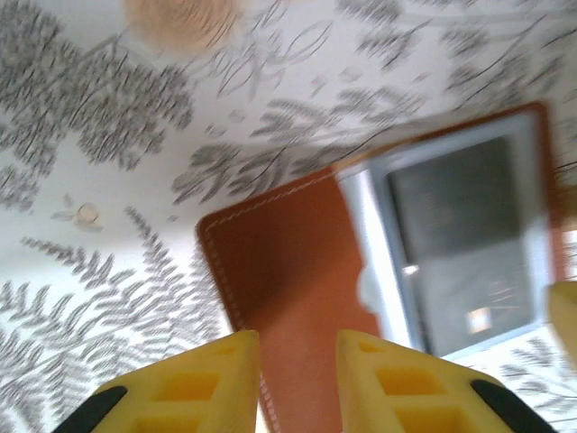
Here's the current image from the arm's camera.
- Which one's further back, the surface at (x=131, y=124) or the surface at (x=397, y=376)?
- the surface at (x=131, y=124)
- I want to know how far the surface at (x=207, y=266) is from the surface at (x=131, y=124).
- 0.064 m
- Estimate how far from the lens the surface at (x=389, y=23) is.
- 0.137 m
- Can you tell how far the surface at (x=471, y=69) is from the camera?
- 0.144 m
- How far away from the viewer does the surface at (x=193, y=279) sit?
- 0.151 m
- depth from camera for the surface at (x=207, y=266)
- 0.148 m
- Work out how far the surface at (x=123, y=139) is from the camera's viewpoint.
- 0.136 m
